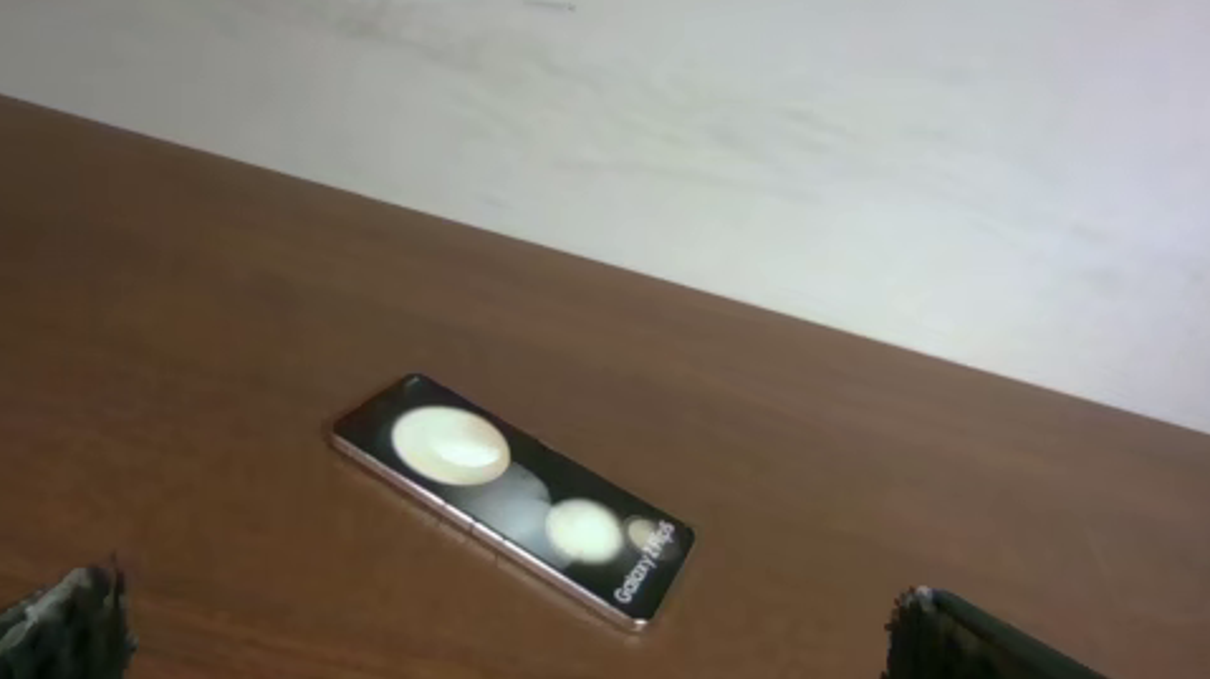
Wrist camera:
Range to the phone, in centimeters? Somewhere near 36 centimeters.
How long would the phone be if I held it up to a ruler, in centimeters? 16 centimeters, roughly.
